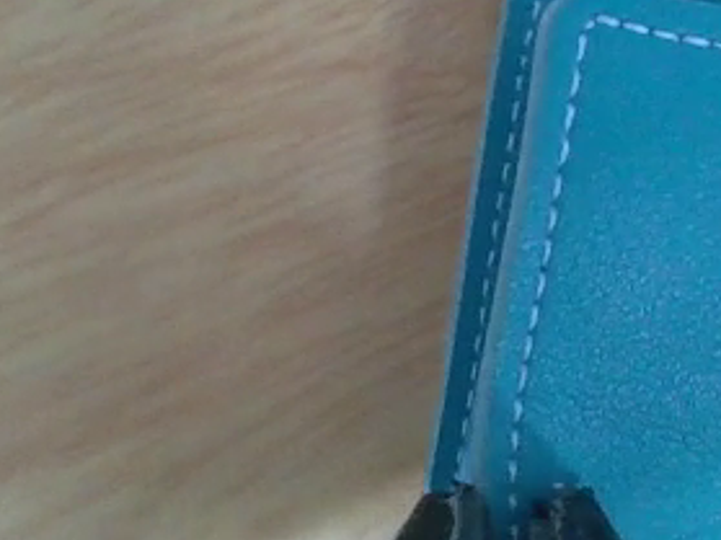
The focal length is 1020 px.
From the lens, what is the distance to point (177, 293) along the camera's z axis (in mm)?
101

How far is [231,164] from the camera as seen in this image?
99mm

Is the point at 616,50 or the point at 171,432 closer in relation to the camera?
the point at 616,50

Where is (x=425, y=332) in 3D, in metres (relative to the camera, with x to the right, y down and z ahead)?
(0.007, 0.006, 0.106)

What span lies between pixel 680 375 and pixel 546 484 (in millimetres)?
15

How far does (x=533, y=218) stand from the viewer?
85mm

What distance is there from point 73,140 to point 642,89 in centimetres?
5.2

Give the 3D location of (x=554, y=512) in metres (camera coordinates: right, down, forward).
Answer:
(0.016, 0.020, 0.085)

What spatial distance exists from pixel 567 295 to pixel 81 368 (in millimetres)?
47

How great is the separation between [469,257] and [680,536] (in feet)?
0.106

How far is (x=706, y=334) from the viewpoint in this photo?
3.45 inches

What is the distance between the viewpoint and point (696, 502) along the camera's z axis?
0.300 feet

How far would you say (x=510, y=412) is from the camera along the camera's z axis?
0.287 ft

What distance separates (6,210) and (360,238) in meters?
0.033

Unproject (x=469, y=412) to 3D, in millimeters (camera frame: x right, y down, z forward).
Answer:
(10, 13, 98)

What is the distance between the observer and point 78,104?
0.096 metres

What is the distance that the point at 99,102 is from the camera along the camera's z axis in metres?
0.096

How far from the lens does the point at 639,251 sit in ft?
0.280

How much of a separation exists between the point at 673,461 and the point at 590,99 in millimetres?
33
